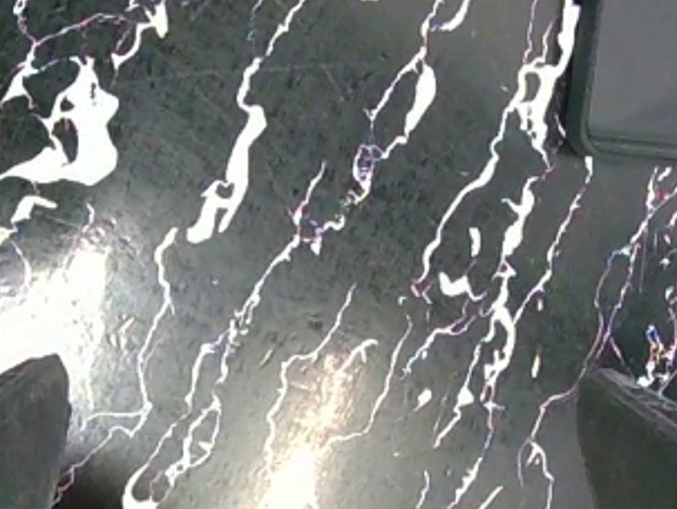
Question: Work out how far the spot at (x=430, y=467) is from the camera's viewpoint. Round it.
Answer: 37 cm

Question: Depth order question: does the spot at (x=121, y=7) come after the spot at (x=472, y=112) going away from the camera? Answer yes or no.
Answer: no

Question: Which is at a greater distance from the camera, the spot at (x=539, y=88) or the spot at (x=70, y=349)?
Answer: the spot at (x=539, y=88)

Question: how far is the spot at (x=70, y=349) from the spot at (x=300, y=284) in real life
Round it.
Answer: 9 cm

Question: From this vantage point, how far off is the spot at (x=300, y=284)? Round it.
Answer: 33 cm

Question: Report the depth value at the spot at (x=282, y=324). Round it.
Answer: 33 cm

